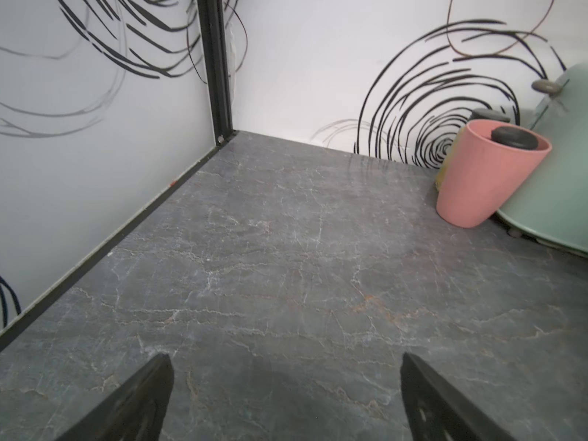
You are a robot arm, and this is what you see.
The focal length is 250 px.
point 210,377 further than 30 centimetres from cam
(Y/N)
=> N
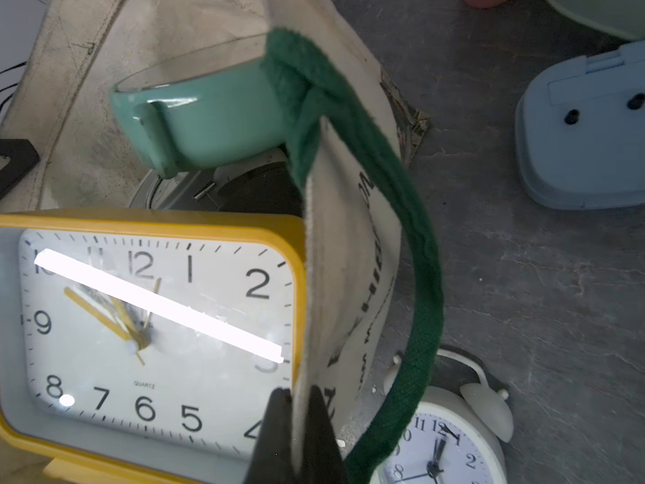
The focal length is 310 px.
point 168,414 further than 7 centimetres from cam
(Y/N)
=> Y
